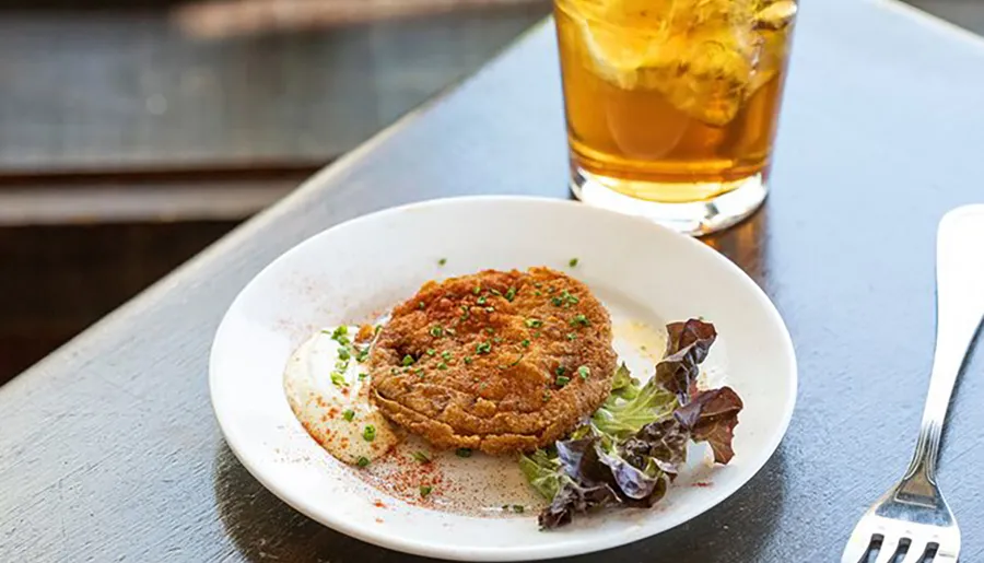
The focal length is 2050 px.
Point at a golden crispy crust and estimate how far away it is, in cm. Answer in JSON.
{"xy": [494, 360], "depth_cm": 64.1}
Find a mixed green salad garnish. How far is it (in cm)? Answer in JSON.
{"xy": [637, 435], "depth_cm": 61.0}
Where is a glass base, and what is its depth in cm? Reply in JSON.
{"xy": [676, 212], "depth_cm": 73.5}
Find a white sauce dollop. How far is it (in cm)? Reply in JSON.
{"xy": [337, 399], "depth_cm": 64.7}
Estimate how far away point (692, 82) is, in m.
0.71
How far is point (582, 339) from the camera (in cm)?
65.3
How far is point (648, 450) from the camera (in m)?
0.60
